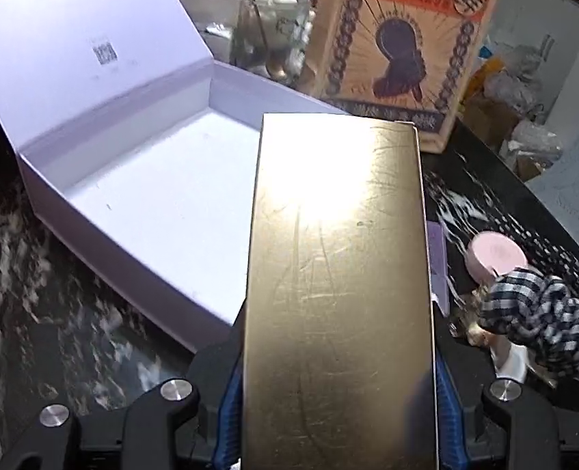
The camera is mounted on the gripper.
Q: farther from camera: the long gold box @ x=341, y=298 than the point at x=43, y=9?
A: No.
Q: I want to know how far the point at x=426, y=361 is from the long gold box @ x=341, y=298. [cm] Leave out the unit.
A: 2.4
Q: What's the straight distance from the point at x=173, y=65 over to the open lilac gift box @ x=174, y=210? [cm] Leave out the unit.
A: 14.5
